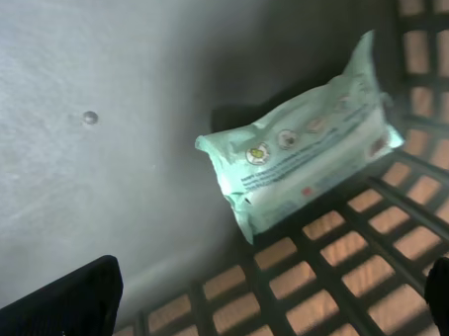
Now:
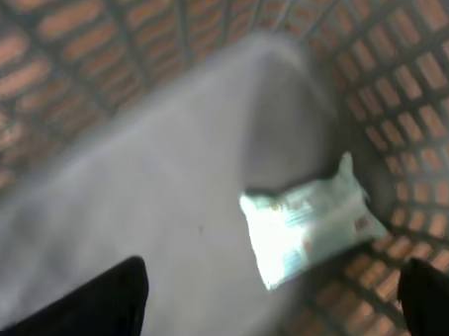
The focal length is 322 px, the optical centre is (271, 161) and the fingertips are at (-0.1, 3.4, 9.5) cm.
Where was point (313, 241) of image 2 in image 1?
[315, 185]
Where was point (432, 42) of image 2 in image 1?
out of view
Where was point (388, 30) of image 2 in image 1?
out of view
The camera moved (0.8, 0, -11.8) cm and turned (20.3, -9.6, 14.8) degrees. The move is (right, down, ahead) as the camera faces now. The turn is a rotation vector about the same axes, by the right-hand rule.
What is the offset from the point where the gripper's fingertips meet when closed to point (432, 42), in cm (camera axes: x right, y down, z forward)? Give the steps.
Match in image 1: out of view, so can't triangulate
Depth by eye ~ 20.9 cm
Right of the camera ~ 10.6 cm
Down from the camera ~ -7.9 cm
From the fingertips = (right, down, depth) - fingertips = (10.6, -7.9, 20.9) - (-0.1, 3.4, 9.5) = (10.7, -11.3, 11.4) cm
Is that point where the fingertips would close? no
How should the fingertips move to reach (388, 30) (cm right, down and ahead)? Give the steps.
Match in image 1: out of view, so can't triangulate
Depth by eye ~ 23.0 cm
Right of the camera = (x - centre x) * depth / focal length = (388 - 271) * 23.0 / 322 = 8.4 cm
Down from the camera = (y - centre y) * depth / focal length = (30 - 161) * 23.0 / 322 = -9.4 cm
From the fingertips = (right, down, depth) - fingertips = (8.4, -9.4, 23.0) - (-0.1, 3.4, 9.5) = (8.5, -12.8, 13.5) cm
Is that point where the fingertips would close? no
